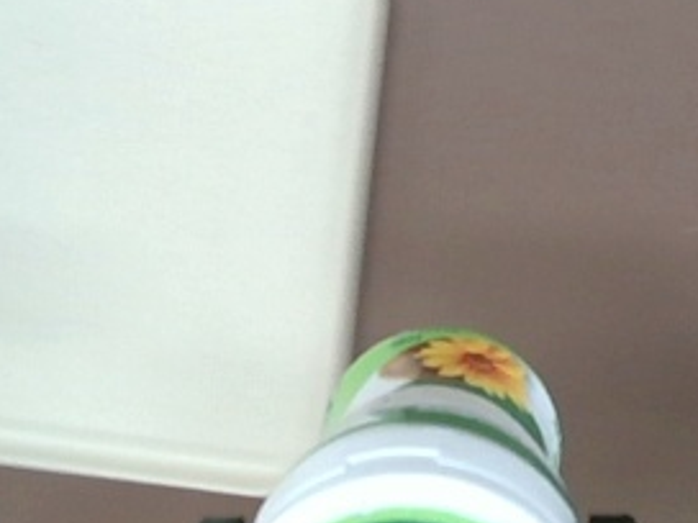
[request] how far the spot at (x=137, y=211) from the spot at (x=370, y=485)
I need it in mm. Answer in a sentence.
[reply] The estimated distance from the spot at (x=370, y=485) to the spot at (x=137, y=211) is 353 mm.
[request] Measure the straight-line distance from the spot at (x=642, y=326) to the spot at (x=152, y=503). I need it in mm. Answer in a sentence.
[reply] The spot at (x=152, y=503) lies at a distance from the spot at (x=642, y=326) of about 254 mm.
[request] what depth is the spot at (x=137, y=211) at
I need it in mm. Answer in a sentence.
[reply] The estimated depth of the spot at (x=137, y=211) from the camera is 470 mm.
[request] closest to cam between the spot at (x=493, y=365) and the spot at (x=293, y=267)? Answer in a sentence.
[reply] In this photo, of the spot at (x=493, y=365) and the spot at (x=293, y=267), the one closer to the camera is the spot at (x=493, y=365).
